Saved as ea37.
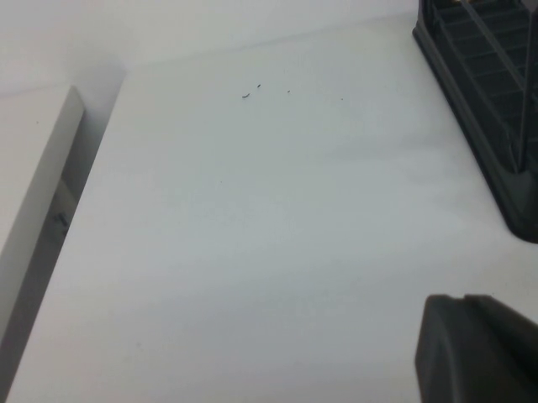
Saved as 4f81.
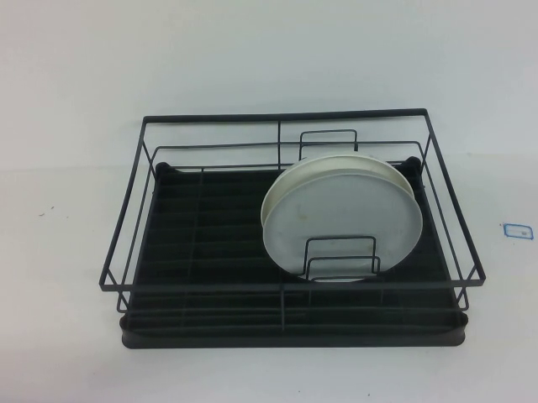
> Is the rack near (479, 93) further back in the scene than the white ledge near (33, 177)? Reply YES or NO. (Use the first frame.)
NO
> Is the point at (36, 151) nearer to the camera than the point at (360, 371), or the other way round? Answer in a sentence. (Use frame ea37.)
For the point at (360, 371) versus the point at (36, 151), closer to the camera is the point at (360, 371).
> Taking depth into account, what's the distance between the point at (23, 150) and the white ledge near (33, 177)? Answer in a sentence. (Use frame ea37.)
Going straight from the point at (23, 150) to the white ledge near (33, 177) covers 53 mm.
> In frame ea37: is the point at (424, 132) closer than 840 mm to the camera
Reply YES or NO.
YES
